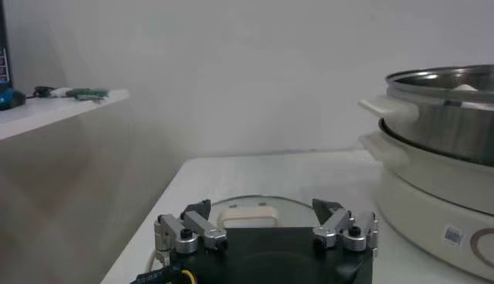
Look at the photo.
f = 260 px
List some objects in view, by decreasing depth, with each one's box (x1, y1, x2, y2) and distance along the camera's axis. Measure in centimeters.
- black cable: [26, 86, 56, 99], 54.7 cm
- blue black object: [0, 88, 26, 110], 41.6 cm

